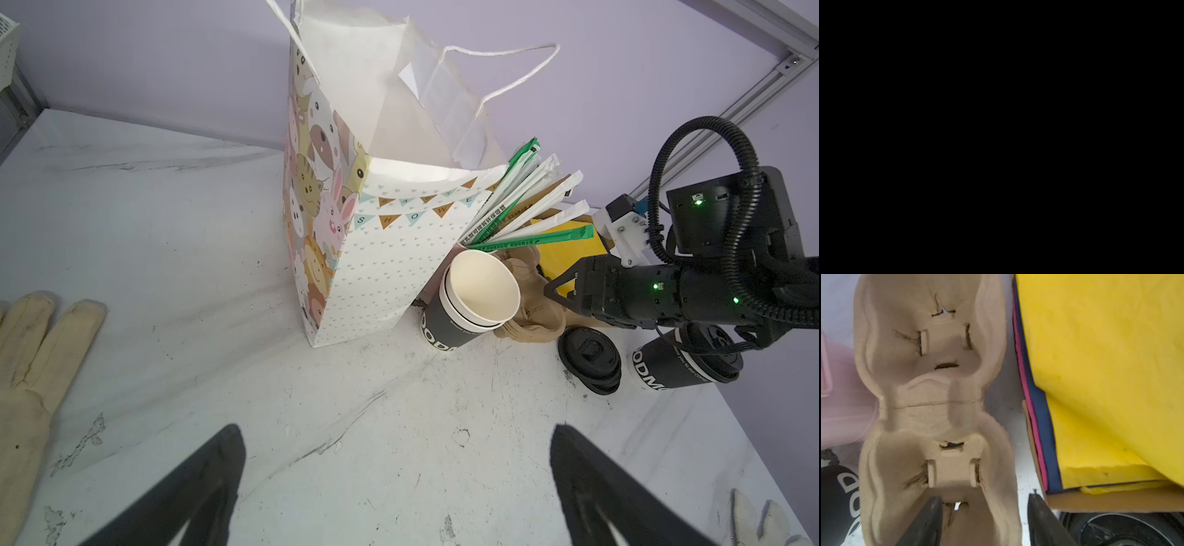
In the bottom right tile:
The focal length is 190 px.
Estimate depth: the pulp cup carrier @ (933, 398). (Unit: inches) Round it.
4 inches
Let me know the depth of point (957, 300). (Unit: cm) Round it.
14 centimetres
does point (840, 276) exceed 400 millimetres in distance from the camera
Nope
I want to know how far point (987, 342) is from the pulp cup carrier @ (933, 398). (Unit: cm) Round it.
5 centimetres
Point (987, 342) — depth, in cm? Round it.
11 centimetres
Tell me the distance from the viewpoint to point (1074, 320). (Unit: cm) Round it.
13 centimetres
